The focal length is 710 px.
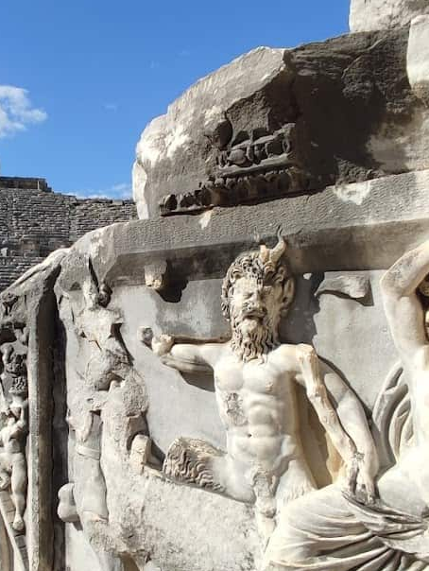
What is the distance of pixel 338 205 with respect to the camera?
211cm

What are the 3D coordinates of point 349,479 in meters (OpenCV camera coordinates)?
(0.37, 0.54, 2.03)

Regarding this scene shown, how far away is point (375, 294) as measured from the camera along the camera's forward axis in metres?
2.10

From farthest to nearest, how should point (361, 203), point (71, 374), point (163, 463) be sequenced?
point (71, 374) → point (163, 463) → point (361, 203)

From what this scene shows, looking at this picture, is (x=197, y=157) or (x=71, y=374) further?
(x=71, y=374)

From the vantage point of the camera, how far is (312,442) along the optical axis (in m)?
2.19

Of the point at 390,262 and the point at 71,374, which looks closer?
the point at 390,262

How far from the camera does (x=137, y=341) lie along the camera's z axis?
104 inches

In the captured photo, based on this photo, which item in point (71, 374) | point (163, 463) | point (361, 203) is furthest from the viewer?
point (71, 374)

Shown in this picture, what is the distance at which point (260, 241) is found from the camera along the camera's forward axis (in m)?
2.25

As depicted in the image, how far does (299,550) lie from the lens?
208 cm

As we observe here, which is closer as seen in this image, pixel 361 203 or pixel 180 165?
pixel 361 203

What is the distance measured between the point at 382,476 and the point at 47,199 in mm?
41548

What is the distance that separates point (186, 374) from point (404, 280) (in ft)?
2.76

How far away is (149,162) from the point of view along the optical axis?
269cm

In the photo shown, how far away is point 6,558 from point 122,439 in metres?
1.03

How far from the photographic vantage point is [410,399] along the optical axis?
1993 millimetres

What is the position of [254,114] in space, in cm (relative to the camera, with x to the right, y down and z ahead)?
(12, -53, 231)

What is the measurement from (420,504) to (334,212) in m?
0.83

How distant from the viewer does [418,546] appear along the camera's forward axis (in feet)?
6.27

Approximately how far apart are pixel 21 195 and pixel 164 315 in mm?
42371

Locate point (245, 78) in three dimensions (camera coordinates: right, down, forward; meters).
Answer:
(0.09, -0.65, 2.33)

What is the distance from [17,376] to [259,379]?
133cm
